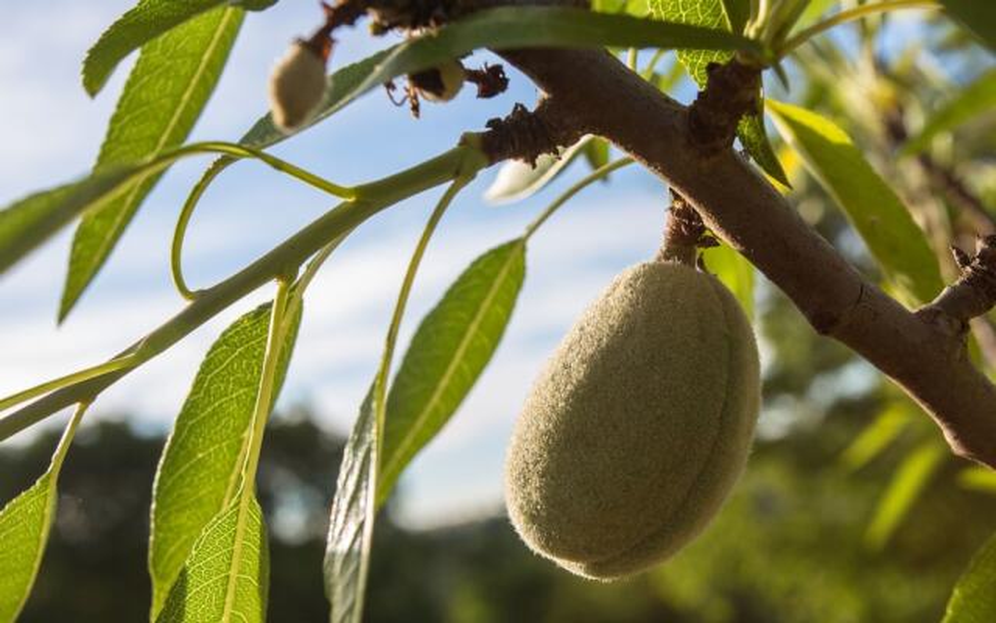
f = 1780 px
What depth would a depth sensor at the camera report for the green leaf at <209, 444>? Reply in plain English.
217 millimetres or so.
What is the true 3D distance from the green leaf at <209, 444> to the thin stem at <266, 380>? Reply in plain English.
Just about 28 millimetres.
Camera distance of the small unripe almond at <637, 424>? Reply in plain English.
190 millimetres from the camera.
What depth would a depth sensor at the camera report for the thin stem at <266, 380>? Reply in plain English.
I'd say 192 millimetres.
Checking: how far is the spot at pixel <691, 251> from my camera right now? Reply in plain English.
The spot at pixel <691, 251> sits about 210 millimetres away.
What distance separates the small unripe almond at <637, 424> from the spot at pixel <693, 502>? Reply in plain English.
Close to 13 millimetres.
Depth estimate for the spot at pixel <645, 387>, please. Reply in plain English.
Roughly 192 millimetres from the viewpoint.
